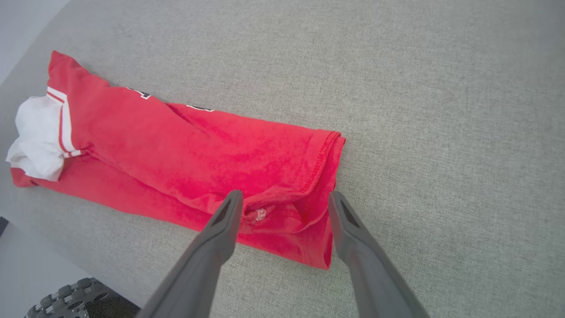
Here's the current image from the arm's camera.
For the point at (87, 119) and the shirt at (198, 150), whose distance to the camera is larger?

The point at (87, 119) is deeper.

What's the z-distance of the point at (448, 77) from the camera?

Its depth is about 20.6 cm.

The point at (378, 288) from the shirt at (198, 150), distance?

Roughly 18.3 cm.

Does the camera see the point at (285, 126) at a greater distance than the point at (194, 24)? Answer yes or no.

No.

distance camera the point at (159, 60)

The camera is 28.9 cm from the point at (159, 60).

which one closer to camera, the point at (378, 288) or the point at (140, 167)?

The point at (378, 288) sits closer.

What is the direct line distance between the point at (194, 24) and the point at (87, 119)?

Straight line: 18.4 cm.

